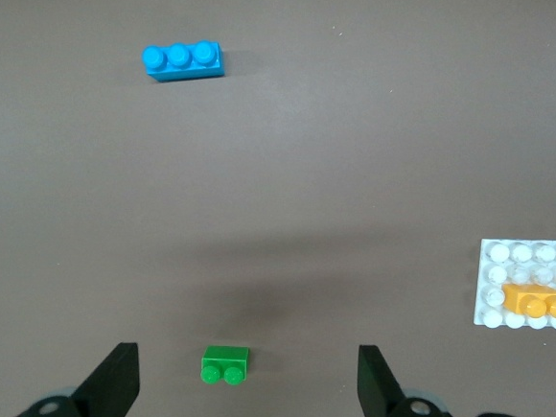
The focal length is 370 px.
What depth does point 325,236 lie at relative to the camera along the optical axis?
527 mm

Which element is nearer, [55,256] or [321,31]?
[321,31]

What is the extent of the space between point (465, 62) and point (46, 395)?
778 millimetres

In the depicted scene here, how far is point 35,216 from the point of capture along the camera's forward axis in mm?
526

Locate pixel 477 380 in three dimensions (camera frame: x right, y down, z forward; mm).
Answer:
(300, 258, 554)

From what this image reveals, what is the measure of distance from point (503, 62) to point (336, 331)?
43.4 cm

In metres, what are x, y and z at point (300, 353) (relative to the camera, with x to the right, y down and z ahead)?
(0.033, 0.215, 0.548)

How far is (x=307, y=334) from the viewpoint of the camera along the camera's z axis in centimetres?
54.4

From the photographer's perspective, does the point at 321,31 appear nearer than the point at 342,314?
Yes

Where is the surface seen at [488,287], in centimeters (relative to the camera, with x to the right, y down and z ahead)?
(29.9, 11.2, 52.7)

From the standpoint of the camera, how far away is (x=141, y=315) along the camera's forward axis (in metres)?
0.543

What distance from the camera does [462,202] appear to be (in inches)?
20.52

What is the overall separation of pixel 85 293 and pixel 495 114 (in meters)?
0.632

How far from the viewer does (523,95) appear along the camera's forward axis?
0.502 m

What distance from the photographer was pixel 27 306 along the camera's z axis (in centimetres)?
54.3

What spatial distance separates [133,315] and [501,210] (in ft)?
1.810

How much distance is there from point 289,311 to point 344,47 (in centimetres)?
37.3

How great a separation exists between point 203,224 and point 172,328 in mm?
164

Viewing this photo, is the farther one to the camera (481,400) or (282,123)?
(481,400)

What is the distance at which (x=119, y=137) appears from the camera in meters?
0.512

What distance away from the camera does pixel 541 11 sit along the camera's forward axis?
1.603 feet
